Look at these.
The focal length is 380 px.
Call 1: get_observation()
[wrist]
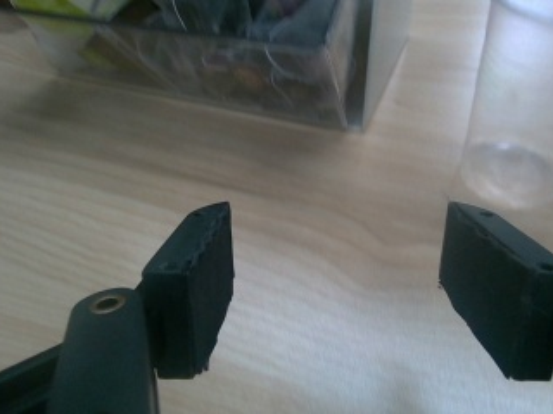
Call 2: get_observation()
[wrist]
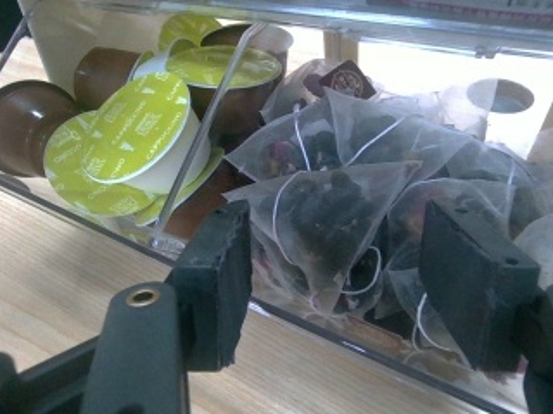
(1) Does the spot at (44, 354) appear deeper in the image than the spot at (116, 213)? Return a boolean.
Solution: True
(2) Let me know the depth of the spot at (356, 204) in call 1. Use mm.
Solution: Looks like 191 mm.
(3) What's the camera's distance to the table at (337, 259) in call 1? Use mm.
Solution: It's 173 mm away.
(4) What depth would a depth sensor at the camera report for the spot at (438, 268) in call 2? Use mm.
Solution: Its depth is about 90 mm.
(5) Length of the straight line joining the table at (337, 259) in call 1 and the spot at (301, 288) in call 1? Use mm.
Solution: They're about 22 mm apart.
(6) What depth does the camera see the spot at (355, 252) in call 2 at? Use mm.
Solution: Around 124 mm.
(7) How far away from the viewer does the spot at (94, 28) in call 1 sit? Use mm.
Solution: It's about 217 mm away.
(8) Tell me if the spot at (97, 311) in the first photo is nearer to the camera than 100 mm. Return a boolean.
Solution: True
